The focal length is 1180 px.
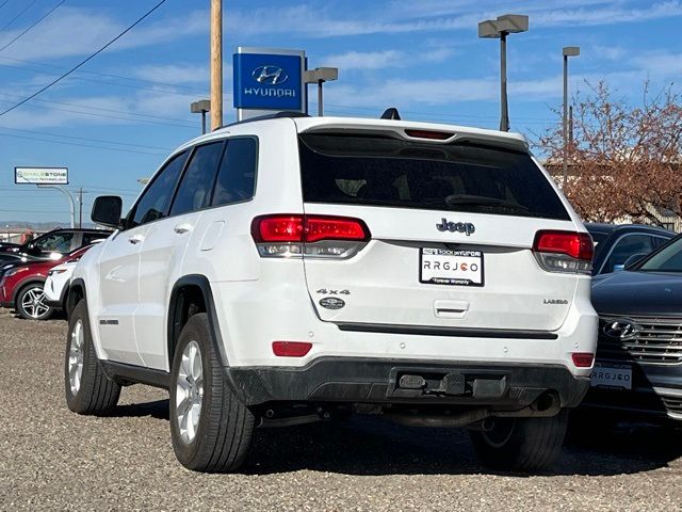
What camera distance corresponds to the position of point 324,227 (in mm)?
5645

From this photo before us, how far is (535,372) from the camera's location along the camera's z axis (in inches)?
233

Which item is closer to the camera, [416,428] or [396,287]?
[396,287]

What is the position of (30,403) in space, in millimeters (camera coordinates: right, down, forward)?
(-2421, 1150, 9180)

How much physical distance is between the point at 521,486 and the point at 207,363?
5.97 feet

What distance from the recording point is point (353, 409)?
5.92 m

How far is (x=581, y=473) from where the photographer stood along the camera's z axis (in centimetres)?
689

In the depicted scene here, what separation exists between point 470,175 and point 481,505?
5.60 ft

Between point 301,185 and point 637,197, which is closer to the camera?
point 301,185

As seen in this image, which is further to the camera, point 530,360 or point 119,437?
point 119,437

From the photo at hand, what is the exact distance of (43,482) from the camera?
6.12 m

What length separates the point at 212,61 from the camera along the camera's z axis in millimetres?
19797

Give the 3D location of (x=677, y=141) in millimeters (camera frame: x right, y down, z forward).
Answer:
(9599, -3271, 33625)

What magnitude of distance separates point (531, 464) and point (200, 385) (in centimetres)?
194

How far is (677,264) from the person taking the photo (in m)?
8.76

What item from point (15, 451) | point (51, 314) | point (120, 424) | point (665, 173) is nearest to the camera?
point (15, 451)

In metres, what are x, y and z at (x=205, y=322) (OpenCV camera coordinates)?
(-0.71, 0.35, 6.15)

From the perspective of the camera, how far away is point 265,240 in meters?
5.68

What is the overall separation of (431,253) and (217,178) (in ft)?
4.92

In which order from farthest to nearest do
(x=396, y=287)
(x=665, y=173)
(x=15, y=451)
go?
(x=665, y=173) > (x=15, y=451) > (x=396, y=287)

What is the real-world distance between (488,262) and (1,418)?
13.5 feet

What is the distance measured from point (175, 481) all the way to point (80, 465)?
0.76 m

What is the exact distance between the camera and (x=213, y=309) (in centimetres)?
597
